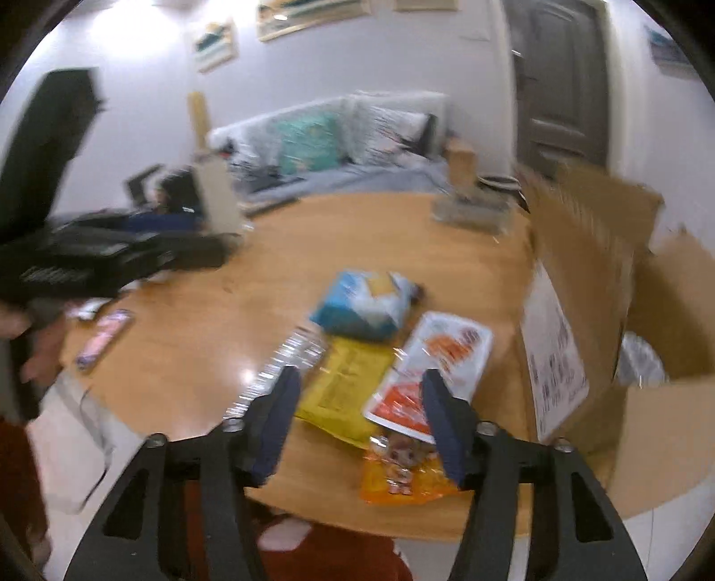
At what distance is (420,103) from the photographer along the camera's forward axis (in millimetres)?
1258

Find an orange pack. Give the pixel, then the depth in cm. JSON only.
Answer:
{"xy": [407, 478], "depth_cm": 15.7}

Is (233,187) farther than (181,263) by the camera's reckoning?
Yes

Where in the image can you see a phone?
(105, 333)

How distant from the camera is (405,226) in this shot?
1.634 ft

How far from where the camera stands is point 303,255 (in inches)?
17.77

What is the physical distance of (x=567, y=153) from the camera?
135.8 centimetres

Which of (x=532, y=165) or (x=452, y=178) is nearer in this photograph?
(x=452, y=178)

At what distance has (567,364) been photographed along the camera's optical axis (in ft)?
0.410

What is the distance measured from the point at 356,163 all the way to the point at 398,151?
285mm

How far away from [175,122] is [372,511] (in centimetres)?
249.4

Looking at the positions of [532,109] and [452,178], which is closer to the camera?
[452,178]

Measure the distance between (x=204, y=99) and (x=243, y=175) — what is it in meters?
0.918

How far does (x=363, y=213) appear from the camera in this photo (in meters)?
0.570

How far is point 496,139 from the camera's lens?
4.465ft

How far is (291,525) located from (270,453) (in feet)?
0.578

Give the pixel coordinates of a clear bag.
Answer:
(639, 362)

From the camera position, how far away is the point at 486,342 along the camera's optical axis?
0.734 feet

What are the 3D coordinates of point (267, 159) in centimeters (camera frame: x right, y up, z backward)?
(-62.1, 102.5, -167.4)

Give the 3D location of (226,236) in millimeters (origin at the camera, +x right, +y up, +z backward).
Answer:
(-256, 136, -490)
